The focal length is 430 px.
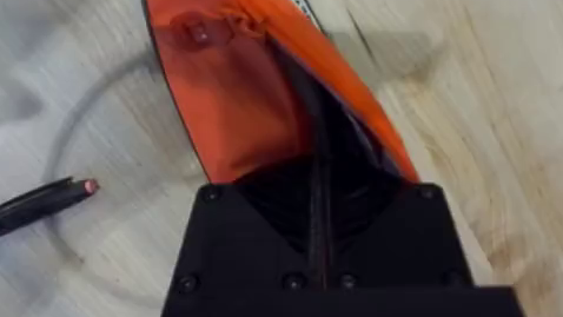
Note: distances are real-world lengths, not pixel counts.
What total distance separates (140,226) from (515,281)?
0.863 ft

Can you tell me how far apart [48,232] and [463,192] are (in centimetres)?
25.8

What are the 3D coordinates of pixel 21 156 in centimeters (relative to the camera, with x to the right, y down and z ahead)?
(-14.1, -0.2, 24.8)

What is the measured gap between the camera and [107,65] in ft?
0.79

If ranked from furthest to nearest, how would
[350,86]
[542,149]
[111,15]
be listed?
[542,149]
[111,15]
[350,86]

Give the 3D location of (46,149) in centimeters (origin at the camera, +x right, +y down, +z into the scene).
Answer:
(-12.9, -0.6, 24.8)

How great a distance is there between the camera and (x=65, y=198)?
9.70 inches

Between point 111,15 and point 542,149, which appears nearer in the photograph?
point 111,15

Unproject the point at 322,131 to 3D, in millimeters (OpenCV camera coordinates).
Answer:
(18, -12, 186)

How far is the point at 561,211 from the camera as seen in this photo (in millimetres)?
300

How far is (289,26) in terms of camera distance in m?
0.17

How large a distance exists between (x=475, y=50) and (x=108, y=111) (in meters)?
0.22

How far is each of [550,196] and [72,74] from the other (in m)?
0.32

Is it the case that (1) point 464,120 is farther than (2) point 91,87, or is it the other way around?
(1) point 464,120

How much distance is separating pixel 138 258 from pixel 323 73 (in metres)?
0.17

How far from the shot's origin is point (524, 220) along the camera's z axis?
298mm

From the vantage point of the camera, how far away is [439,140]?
274 millimetres

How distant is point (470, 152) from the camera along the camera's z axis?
11.00 inches

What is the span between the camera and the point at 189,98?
216mm

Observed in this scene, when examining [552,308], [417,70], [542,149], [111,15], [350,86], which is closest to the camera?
[350,86]

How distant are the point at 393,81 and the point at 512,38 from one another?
8.5cm

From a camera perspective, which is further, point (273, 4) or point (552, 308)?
point (552, 308)

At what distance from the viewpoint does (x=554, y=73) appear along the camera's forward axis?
0.27m
